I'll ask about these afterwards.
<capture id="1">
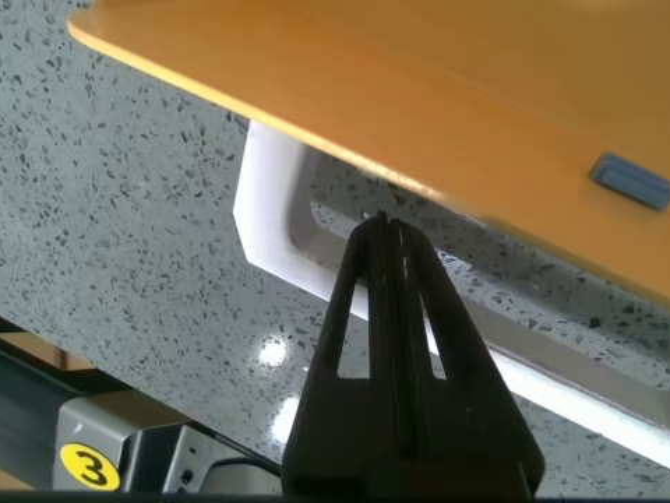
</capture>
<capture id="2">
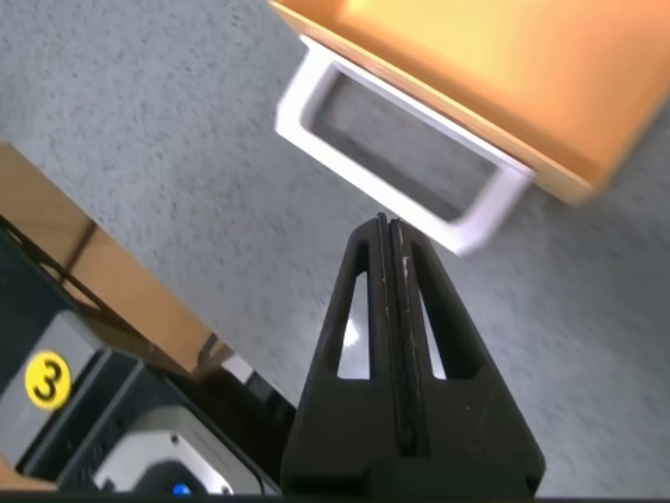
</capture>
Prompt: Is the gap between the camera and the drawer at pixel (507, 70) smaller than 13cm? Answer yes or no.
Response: No.

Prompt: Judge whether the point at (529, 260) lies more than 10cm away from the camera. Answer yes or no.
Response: Yes.

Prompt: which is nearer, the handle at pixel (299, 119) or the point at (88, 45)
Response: The handle at pixel (299, 119).

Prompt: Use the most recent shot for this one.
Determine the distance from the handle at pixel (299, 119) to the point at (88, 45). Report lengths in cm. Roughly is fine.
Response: Roughly 23cm.

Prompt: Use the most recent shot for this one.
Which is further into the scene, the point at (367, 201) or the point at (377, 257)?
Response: The point at (367, 201).

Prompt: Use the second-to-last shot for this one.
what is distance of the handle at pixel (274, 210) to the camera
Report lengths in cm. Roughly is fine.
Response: Roughly 11cm.

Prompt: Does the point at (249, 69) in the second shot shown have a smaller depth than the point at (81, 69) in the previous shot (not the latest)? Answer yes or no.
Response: No.

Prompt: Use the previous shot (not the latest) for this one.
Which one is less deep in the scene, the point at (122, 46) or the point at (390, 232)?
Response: The point at (122, 46).

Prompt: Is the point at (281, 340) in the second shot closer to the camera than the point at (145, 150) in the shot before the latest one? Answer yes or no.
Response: No.

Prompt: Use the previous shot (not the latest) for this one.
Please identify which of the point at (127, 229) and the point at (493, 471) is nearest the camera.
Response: The point at (493, 471).

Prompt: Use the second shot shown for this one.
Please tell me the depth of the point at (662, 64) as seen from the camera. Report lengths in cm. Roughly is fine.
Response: Roughly 24cm.

